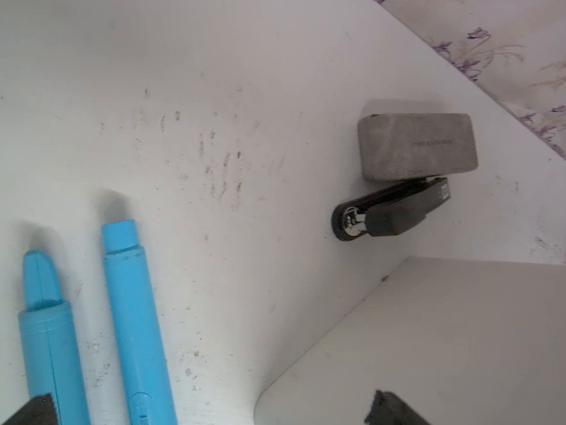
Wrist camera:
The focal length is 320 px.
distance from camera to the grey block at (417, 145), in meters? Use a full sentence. Measured from the camera, the grey block at (417, 145) is 0.390 m away.
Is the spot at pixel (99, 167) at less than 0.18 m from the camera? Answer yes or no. No.
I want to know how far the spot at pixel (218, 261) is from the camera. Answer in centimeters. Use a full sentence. Along the camera's viewing axis, the spot at pixel (218, 261) is 28.0 cm out.
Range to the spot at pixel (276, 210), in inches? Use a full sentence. Along the camera's viewing axis, the spot at pixel (276, 210) is 12.6 in out.
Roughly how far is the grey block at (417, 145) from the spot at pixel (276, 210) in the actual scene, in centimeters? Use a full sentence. The grey block at (417, 145) and the spot at pixel (276, 210) sit about 17.4 cm from each other.
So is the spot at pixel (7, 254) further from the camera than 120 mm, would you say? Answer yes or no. Yes.
